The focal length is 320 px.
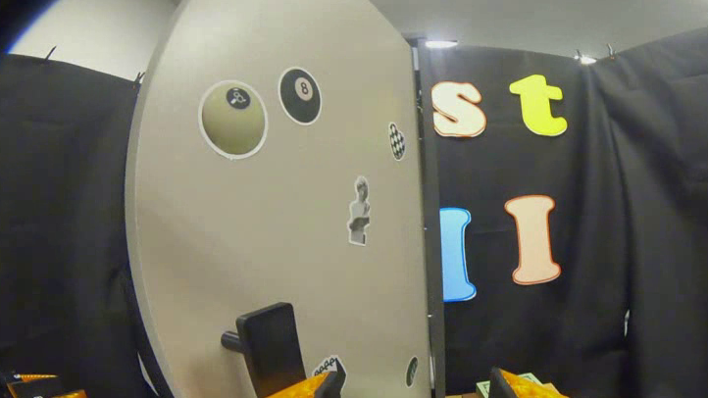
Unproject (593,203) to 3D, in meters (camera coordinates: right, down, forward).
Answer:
(0.754, -0.015, 0.791)

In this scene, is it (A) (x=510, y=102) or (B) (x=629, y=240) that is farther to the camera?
(A) (x=510, y=102)

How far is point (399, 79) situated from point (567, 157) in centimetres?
80.2

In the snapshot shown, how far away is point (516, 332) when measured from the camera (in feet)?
2.574

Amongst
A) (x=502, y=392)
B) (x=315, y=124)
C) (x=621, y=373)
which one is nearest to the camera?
(x=502, y=392)

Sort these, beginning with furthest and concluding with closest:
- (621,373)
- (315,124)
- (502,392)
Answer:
1. (621,373)
2. (315,124)
3. (502,392)

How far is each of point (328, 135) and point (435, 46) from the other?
38.27 inches

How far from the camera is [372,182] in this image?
289mm

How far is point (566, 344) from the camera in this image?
0.745 m

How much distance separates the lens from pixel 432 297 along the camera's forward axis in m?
0.376

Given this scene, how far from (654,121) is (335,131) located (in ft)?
3.291

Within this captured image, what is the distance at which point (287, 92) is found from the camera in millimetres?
202

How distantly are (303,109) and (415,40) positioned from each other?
0.309m

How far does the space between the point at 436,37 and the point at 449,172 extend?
627mm

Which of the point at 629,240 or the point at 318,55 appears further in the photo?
the point at 629,240

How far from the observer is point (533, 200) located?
85.0 cm

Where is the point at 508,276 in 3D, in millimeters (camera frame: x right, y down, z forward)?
(456, 256, 821)

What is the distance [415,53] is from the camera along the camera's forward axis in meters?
0.416

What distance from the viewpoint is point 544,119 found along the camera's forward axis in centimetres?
89.4

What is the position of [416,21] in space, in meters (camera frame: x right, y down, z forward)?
(0.197, -0.807, 1.038)

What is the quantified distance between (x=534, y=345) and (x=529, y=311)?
5.55 inches

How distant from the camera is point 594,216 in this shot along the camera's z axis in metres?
0.783

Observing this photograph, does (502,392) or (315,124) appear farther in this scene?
(315,124)
